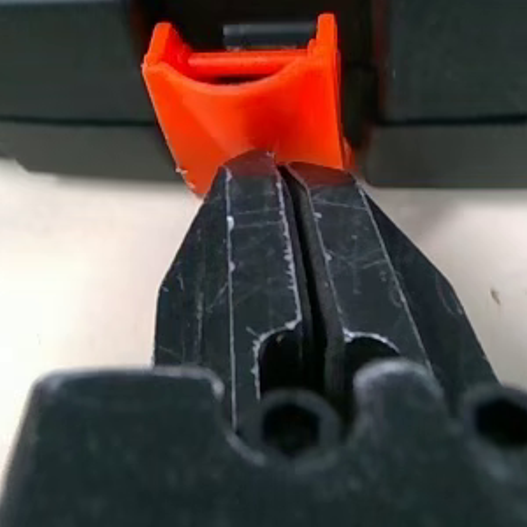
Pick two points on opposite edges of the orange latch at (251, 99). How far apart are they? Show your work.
Real size ≈ 3.0 cm
Edge pixels: (154, 112), (339, 89)
Apparent size = √((339 - 154)² + (112 - 89)²) = 186 px
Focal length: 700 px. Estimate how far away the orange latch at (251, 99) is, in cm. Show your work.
Distance = focal length · real size / apparent size = 700 · 3.0 / 186 = 11.3 cm
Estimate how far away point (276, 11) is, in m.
0.110
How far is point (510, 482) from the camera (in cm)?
5.2
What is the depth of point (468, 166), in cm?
12.5
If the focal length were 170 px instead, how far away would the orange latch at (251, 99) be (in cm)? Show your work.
Distance = focal length · real size / apparent size = 170 · 3.0 / 186 = 2.7 cm
